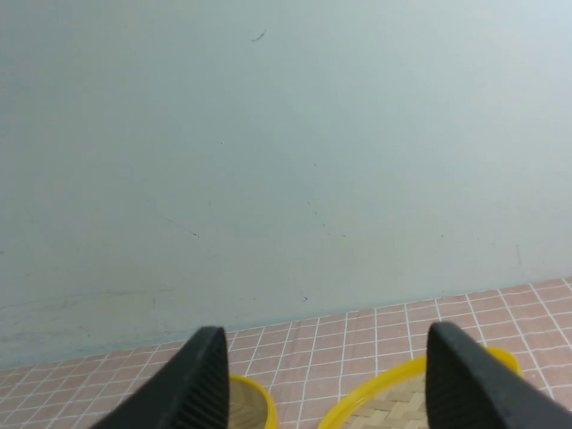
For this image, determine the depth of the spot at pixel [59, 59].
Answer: 82.1 centimeters
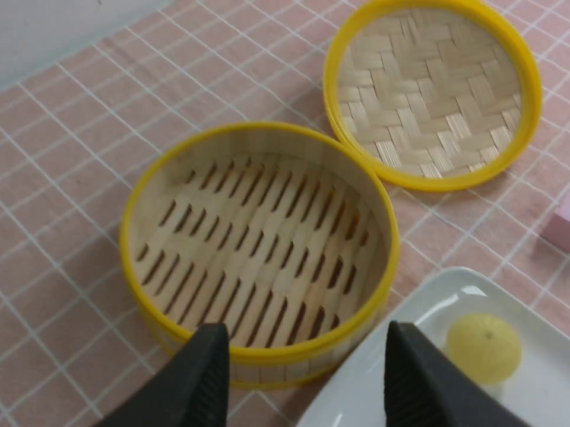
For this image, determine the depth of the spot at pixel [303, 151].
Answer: 50.8 centimeters
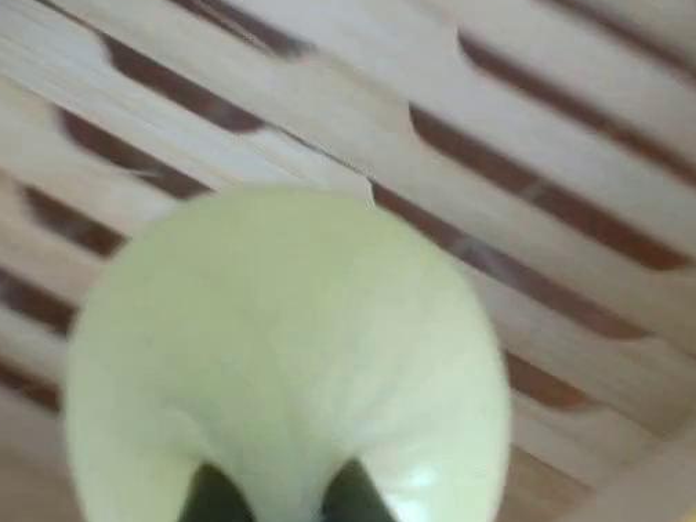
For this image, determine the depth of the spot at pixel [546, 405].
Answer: 23.5 centimeters
